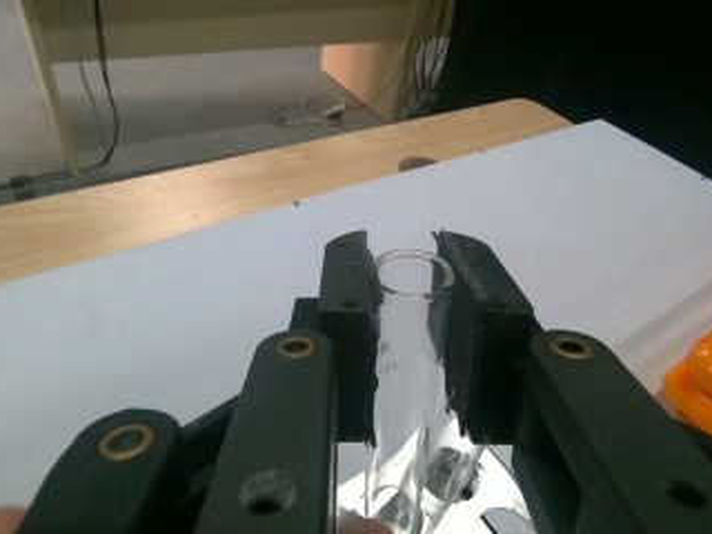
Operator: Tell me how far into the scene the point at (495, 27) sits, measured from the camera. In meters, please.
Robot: Looks like 1.276 m.
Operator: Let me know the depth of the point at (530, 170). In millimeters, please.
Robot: Roughly 441 mm from the viewpoint.
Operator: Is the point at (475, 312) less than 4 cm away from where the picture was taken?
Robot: no
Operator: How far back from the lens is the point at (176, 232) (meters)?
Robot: I'd estimate 0.342 m.
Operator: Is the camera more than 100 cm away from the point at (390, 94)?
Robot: yes
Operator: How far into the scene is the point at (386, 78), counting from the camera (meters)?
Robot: Maybe 1.844 m.
